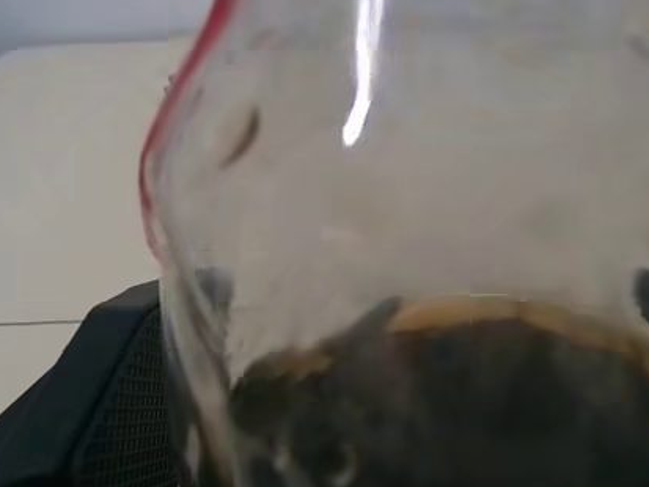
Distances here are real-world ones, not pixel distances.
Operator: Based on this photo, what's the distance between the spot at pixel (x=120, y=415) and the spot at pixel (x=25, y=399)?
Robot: 10 millimetres
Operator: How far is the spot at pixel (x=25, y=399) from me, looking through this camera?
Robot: 68 millimetres
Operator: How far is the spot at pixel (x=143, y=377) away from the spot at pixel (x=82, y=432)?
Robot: 12 millimetres
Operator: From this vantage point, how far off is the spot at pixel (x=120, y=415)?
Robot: 68 millimetres
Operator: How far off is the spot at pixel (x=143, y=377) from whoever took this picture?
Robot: 74 millimetres
